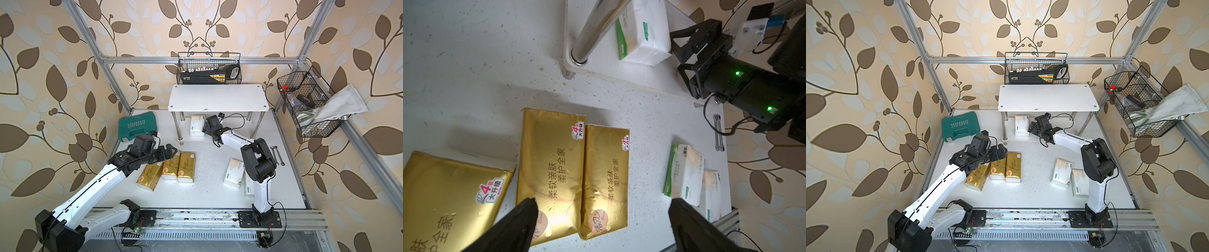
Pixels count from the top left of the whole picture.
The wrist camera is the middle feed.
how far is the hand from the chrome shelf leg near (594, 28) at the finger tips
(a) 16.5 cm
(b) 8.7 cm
a
